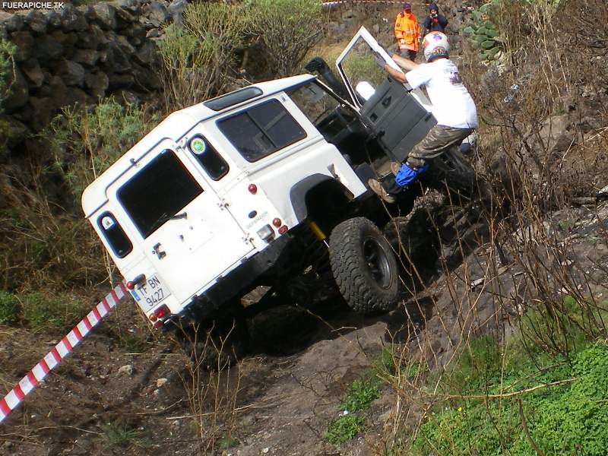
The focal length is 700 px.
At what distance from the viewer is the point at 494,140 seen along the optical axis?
8.00 meters

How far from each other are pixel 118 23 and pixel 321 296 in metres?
7.11

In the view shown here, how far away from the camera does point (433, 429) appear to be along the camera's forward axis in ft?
12.4

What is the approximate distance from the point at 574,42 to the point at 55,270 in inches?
263

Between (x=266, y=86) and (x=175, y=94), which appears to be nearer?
(x=266, y=86)

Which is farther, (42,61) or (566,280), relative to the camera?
(42,61)

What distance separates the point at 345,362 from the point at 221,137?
6.64ft

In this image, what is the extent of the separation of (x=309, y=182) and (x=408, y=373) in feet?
7.48

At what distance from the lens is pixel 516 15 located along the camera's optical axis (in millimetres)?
11180

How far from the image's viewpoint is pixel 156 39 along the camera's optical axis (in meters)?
11.9

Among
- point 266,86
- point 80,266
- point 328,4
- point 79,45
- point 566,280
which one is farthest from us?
point 328,4

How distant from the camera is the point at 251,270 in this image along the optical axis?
5.30 m

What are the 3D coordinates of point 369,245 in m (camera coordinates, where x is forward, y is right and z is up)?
(5.65, 0.53, -0.14)

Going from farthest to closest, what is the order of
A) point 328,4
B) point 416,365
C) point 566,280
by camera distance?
point 328,4
point 416,365
point 566,280

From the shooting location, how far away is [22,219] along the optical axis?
8.02m

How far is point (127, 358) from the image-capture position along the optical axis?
6961mm

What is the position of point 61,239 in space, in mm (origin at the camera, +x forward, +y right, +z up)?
(8008, -2764, -126)

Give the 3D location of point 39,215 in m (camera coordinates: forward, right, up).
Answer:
(8.15, -3.07, 0.15)

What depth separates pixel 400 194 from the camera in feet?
21.1

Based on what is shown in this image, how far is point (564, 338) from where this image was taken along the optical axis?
3701 mm

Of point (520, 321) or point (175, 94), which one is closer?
point (520, 321)

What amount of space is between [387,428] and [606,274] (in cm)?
187

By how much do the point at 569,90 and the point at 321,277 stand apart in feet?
11.6
